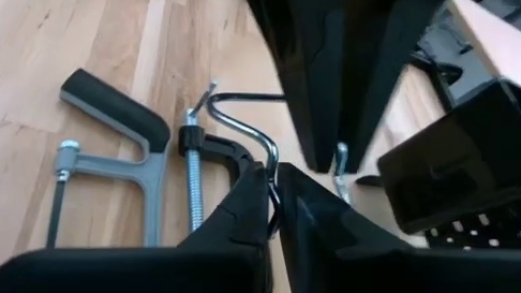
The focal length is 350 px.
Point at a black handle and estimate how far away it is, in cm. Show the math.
Location: (88, 92)
Endpoints: (66, 80), (168, 140)
Size in pixels = sqrt((168 - 66)^2 + (140 - 80)^2) = 118 px
True size ≈ 9.4 cm
Distance from the camera = focal length * true size / size in pixels = 350 * 9.4 / 118 = 27.9 cm
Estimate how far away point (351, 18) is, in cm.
12.5
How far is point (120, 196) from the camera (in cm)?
26.5
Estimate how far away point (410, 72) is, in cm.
63.7
